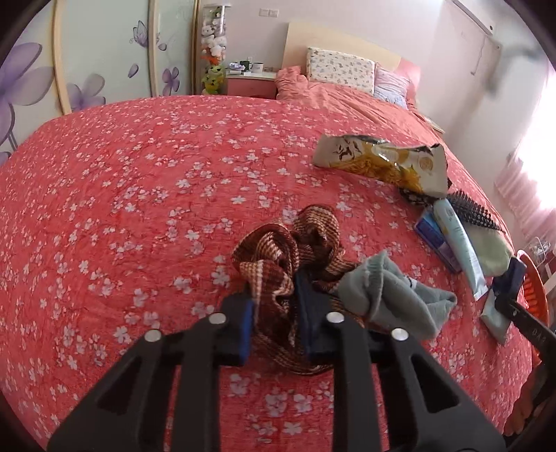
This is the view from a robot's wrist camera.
**Give me the range from the camera to the spot at pixel [171, 320]. No need to be exact. Spell it out.**
eleven centimetres

**From where this photo was taken, how far away is the spot at pixel [114, 285]? No need to be exact. Spell it out.**
eleven centimetres

**Calculate the distance from the spot at pixel [367, 89] to the spot at pixel [282, 290]. No need to be exact. Spell it out.**
two hundred eleven centimetres

**how much farther is the spot at pixel [367, 89] compared to the spot at pixel [243, 146]
No need to be exact. Spell it out.**
one hundred thirty centimetres

**What is the Euclidean distance between the spot at pixel [243, 146] and the spot at pixel [384, 123]? No need to be exact. Spell it out.**
one hundred thirty-four centimetres

**What distance is the spot at pixel [384, 123] from the camera at? No need to be exact. Spell it out.**
one hundred seventeen centimetres

